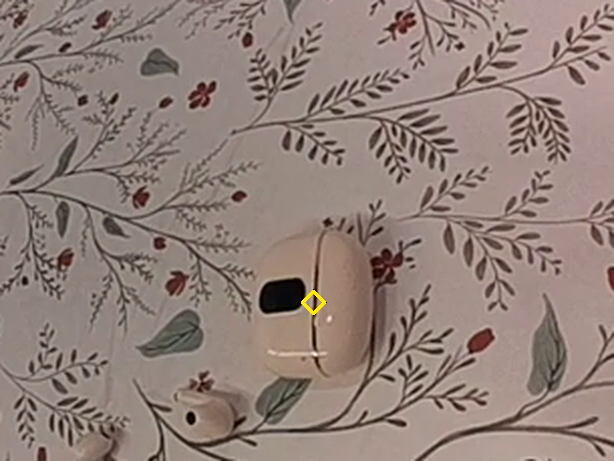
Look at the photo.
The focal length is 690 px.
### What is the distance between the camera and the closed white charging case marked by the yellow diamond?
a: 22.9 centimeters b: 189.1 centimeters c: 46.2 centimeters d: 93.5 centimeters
a

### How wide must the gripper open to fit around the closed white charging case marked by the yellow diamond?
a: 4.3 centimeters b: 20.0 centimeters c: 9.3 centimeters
a

